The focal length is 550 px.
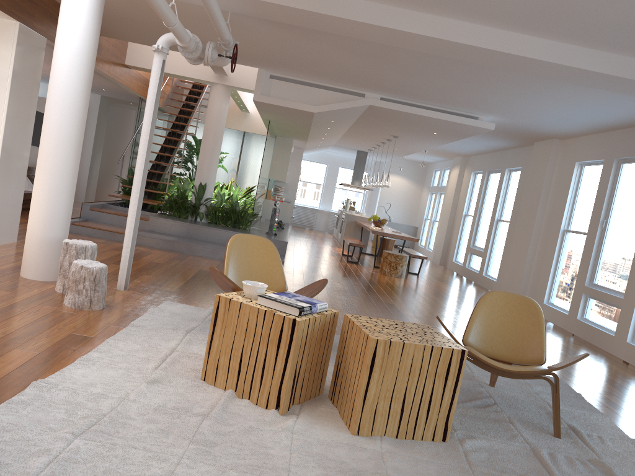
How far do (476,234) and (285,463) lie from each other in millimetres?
10125

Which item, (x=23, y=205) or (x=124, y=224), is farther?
(x=23, y=205)

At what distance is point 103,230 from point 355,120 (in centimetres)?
448

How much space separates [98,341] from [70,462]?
4.87 ft

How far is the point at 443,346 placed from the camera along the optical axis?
2889 mm

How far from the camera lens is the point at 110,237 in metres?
7.61

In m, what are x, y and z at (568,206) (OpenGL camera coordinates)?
(3.69, 0.46, -8.07)

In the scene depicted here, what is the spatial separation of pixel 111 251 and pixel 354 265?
4655 millimetres

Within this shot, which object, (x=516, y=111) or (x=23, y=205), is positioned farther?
(x=23, y=205)

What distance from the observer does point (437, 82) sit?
6.43m

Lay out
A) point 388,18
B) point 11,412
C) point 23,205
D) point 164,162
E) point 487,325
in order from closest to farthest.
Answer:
point 11,412
point 487,325
point 388,18
point 23,205
point 164,162

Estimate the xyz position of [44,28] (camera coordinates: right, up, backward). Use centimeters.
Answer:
(-294, 226, -592)

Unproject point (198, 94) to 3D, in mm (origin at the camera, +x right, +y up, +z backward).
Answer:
(-2553, 3087, -11824)

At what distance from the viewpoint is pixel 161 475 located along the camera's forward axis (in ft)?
6.87

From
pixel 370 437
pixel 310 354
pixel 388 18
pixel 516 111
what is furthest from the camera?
pixel 516 111

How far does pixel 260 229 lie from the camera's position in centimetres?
964

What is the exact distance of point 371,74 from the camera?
6.67 metres

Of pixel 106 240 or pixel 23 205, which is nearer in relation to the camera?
pixel 106 240

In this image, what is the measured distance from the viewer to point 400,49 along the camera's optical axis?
5.39m

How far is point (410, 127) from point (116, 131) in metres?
7.50

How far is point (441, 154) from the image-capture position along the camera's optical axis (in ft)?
45.3

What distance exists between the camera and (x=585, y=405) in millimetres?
4120

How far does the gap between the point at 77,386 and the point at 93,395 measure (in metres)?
0.13
